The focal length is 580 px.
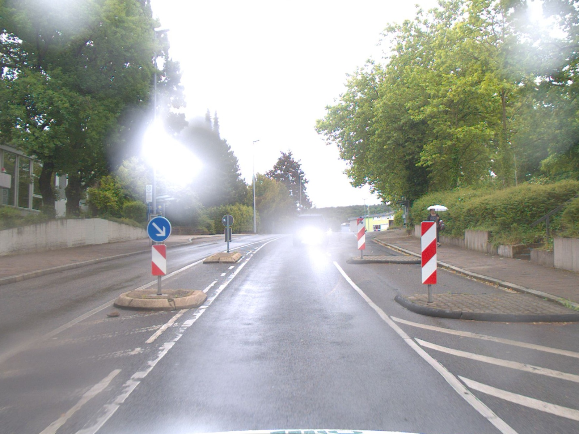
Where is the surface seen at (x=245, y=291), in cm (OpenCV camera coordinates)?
(-87, 142, 1169)

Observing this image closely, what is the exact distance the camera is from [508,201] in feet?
65.0

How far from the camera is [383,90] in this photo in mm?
36838

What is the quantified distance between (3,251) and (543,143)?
17.7 meters

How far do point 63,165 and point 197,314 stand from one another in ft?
65.9

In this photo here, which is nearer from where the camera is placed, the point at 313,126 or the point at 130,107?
the point at 130,107

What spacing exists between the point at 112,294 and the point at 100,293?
1.94m

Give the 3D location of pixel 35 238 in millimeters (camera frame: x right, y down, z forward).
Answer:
(-10039, 819, 23053)

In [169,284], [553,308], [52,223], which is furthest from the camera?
[52,223]

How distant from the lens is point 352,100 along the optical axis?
3996cm

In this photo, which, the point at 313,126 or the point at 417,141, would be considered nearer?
the point at 417,141

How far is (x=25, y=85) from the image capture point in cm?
2196

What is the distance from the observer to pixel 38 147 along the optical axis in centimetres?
2193

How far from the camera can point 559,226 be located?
18.4m

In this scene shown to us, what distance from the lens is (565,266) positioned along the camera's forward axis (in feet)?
48.2

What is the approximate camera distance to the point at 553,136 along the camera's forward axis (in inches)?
550

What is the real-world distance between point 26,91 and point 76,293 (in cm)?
1346

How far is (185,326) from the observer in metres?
8.09

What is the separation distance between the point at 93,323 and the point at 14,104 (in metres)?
19.2

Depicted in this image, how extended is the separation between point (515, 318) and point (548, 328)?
713 millimetres

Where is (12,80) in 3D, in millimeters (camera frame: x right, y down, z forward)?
(-10946, -5136, 22994)

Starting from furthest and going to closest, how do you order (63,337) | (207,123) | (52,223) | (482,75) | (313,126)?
(207,123), (313,126), (52,223), (482,75), (63,337)

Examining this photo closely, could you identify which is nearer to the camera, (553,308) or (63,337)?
(63,337)
